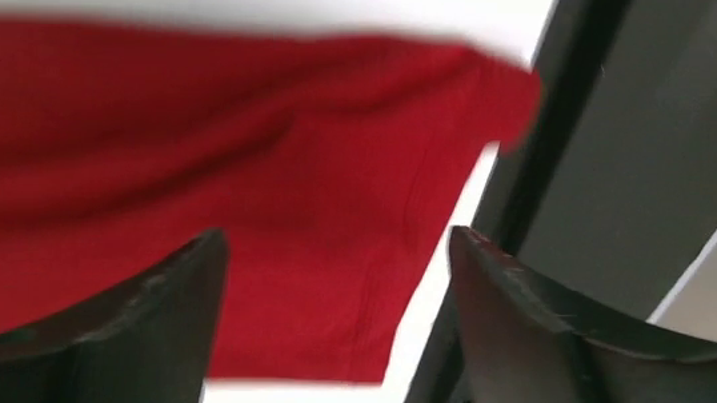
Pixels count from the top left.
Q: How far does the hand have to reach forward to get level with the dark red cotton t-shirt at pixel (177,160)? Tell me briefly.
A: Looks like 6.5 centimeters.
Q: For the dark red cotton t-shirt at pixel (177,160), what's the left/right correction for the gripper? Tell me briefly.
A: 6.9 centimeters left, more or less.
